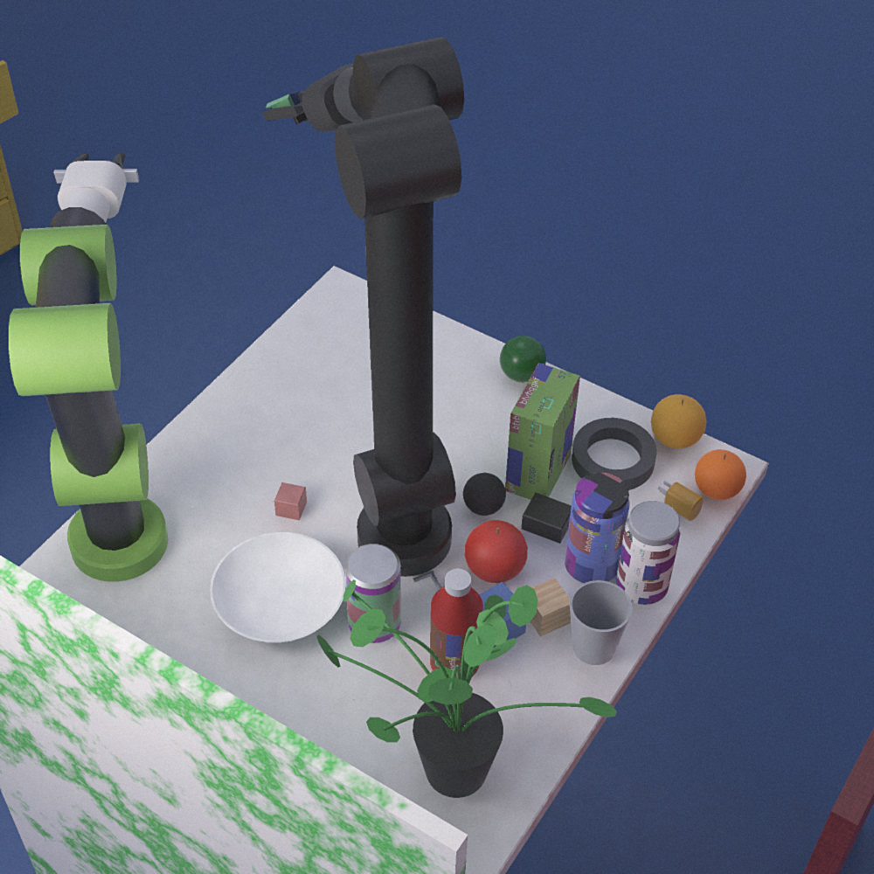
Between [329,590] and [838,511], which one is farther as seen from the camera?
[838,511]

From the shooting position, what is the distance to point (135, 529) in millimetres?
1852

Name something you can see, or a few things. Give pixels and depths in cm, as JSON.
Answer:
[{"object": "jar", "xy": [648, 551], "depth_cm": 176.9}, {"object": "bottle", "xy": [453, 618], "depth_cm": 168.5}]

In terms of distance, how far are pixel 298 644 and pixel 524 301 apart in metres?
1.639

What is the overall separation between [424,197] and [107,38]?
278.8 centimetres

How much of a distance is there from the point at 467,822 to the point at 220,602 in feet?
1.350

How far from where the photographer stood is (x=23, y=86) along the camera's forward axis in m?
3.827

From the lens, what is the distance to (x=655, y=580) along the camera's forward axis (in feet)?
5.947

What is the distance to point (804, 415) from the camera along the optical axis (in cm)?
308.5

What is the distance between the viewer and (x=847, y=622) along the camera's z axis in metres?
2.736

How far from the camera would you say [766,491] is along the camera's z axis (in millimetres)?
2945

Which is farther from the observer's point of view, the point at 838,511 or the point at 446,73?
the point at 838,511

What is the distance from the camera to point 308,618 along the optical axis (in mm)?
1830

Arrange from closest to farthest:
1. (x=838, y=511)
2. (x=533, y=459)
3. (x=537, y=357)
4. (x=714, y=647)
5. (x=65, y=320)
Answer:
(x=65, y=320)
(x=533, y=459)
(x=537, y=357)
(x=714, y=647)
(x=838, y=511)

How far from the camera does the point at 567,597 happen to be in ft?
5.934

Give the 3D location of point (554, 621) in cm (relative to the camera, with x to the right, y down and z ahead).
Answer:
(14.5, 22.7, 181.4)

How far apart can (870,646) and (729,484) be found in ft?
3.062

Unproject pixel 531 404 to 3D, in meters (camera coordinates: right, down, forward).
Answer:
(0.120, -0.042, 1.873)
